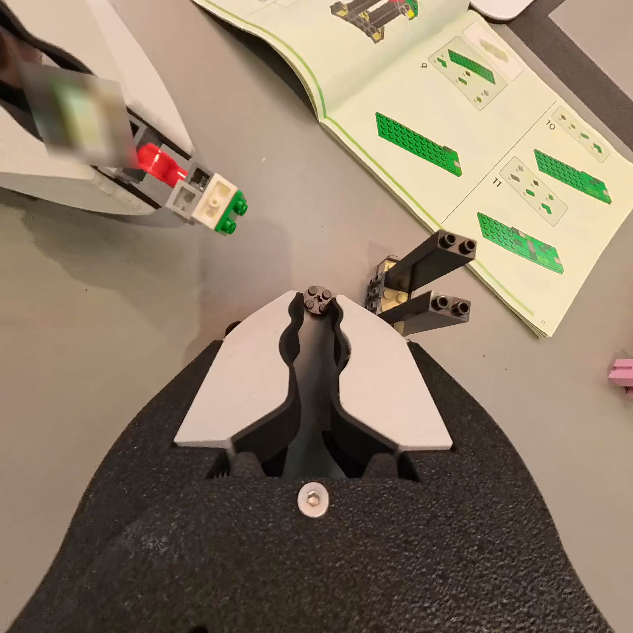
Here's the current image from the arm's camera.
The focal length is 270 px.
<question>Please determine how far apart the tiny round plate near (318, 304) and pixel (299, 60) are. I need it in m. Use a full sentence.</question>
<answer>The straight-line distance between the tiny round plate near (318, 304) and pixel (299, 60) is 0.143 meters.</answer>
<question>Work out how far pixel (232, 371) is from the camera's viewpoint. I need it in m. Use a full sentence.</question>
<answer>Pixel (232, 371) lies at roughly 0.082 meters from the camera.</answer>
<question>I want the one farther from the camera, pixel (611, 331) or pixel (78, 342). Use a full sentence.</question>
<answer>Comparing pixel (611, 331) with pixel (78, 342), the object at greater depth is pixel (611, 331).</answer>
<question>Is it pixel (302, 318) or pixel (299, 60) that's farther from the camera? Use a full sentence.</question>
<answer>Of pixel (302, 318) and pixel (299, 60), the one sitting further away is pixel (299, 60).</answer>
